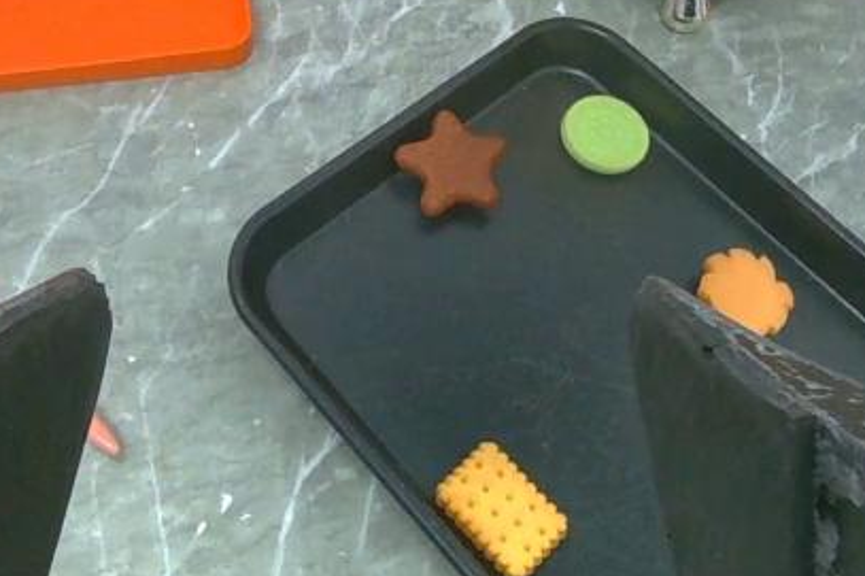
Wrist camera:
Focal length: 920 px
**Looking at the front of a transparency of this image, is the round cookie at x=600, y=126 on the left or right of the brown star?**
right

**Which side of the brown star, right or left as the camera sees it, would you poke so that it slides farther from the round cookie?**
right

